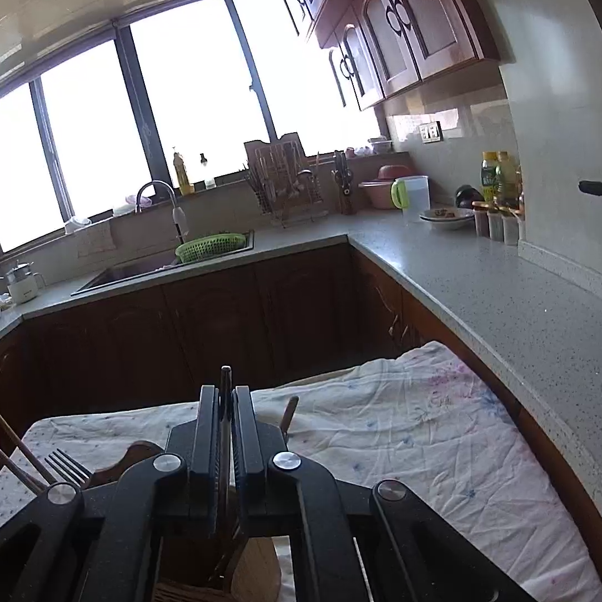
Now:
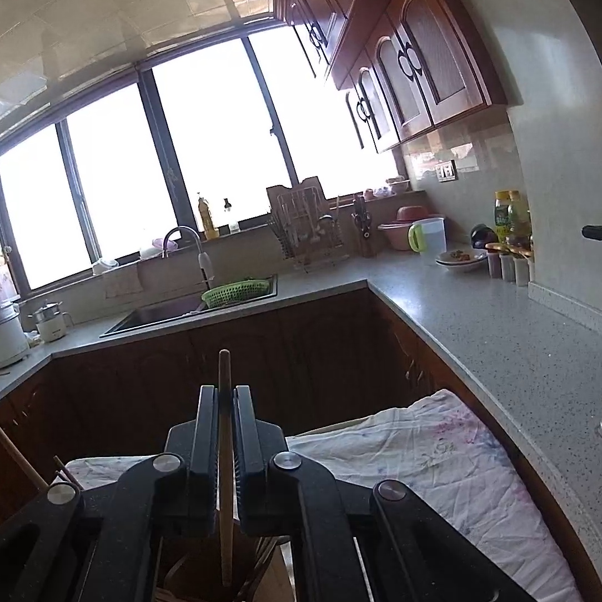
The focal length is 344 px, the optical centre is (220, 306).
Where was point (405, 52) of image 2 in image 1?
[394, 7]
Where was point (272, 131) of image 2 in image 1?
[251, 88]
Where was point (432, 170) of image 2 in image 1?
[416, 132]
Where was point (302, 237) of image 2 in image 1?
[280, 192]
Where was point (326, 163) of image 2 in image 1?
[306, 121]
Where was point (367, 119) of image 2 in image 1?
[351, 76]
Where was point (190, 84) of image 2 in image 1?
[170, 41]
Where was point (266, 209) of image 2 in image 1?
[244, 165]
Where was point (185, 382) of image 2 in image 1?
[158, 339]
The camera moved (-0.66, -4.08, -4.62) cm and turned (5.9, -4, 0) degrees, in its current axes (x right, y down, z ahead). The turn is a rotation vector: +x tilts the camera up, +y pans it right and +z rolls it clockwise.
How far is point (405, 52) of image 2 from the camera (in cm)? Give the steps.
Match in image 1: (394, 7)
Lens distortion: too large to triangulate
Depth by eye: about 68.6 cm
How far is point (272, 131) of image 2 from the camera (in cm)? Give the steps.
Match in image 1: (251, 88)
Lens distortion: too large to triangulate
Depth by eye: about 173.7 cm
